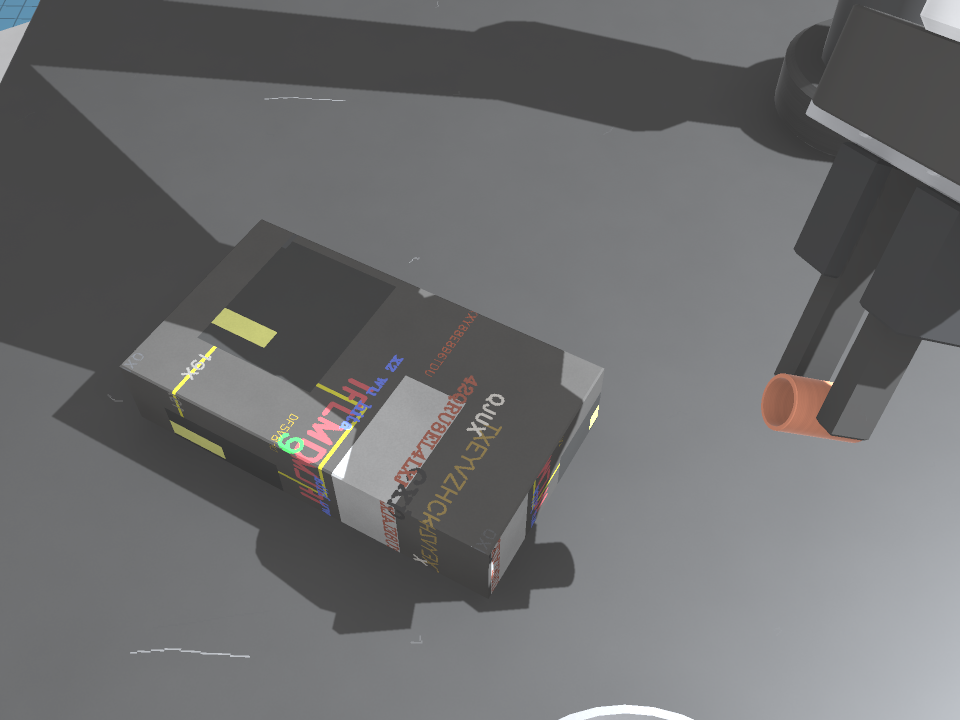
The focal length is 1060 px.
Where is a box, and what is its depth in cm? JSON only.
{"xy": [370, 400], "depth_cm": 42.9}
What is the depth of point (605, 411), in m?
0.472
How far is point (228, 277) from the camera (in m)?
0.469
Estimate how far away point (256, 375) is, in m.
0.436
